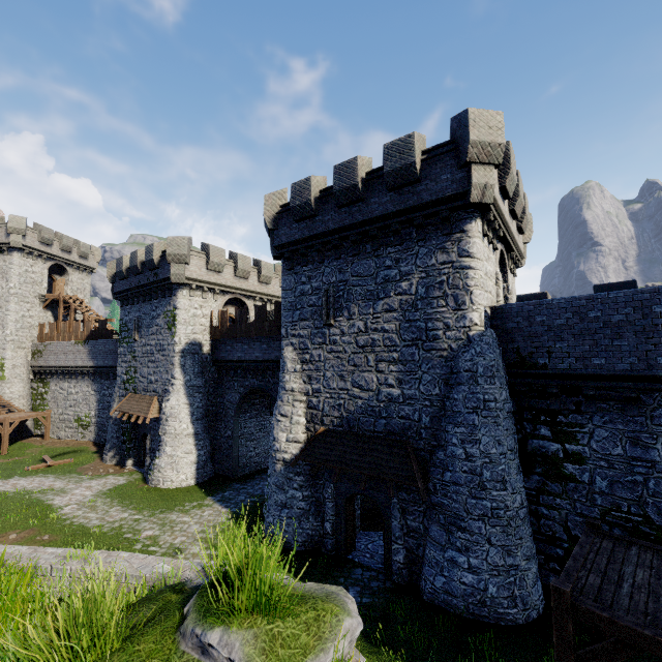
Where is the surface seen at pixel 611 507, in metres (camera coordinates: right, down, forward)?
(8.85, 5.56, 10.43)

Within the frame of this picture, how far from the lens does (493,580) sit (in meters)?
10.1

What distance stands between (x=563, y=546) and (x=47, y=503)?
26.4 m

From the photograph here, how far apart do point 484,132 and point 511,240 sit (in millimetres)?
6526

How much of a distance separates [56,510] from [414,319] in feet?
72.2

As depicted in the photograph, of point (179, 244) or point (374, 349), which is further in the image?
point (179, 244)

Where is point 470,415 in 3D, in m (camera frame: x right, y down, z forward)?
(4.74, 2.87, 11.27)

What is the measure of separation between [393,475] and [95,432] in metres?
32.9

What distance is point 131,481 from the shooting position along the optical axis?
2322cm

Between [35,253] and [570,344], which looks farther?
[35,253]

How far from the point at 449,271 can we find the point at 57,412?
4153 centimetres

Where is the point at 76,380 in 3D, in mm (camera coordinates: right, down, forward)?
(-26311, 5070, 34156)

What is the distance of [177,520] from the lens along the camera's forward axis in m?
17.5

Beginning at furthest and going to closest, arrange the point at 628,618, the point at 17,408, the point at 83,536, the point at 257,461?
the point at 17,408 → the point at 257,461 → the point at 83,536 → the point at 628,618

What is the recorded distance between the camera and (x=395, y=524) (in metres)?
12.8

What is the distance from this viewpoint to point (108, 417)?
3206 centimetres

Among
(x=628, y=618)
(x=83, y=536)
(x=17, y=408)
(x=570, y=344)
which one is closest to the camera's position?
(x=628, y=618)

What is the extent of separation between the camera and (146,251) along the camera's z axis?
24750 millimetres

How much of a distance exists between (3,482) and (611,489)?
3467cm

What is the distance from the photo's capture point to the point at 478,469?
35.1 feet

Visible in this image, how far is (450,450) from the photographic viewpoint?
37.7ft

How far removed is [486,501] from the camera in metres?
10.5

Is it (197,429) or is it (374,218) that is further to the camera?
(197,429)
